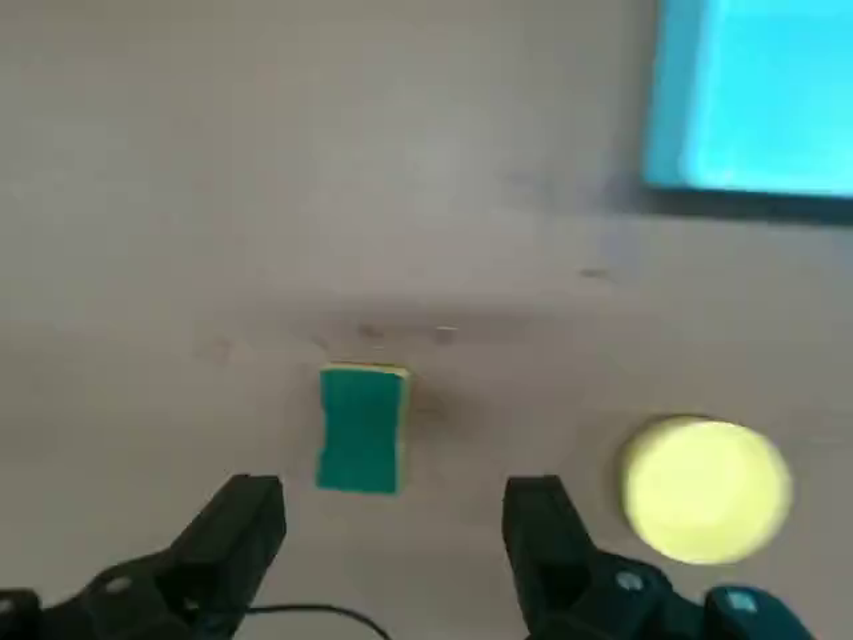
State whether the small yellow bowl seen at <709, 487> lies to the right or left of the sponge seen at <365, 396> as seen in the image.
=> right
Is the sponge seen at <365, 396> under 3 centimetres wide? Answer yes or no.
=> no
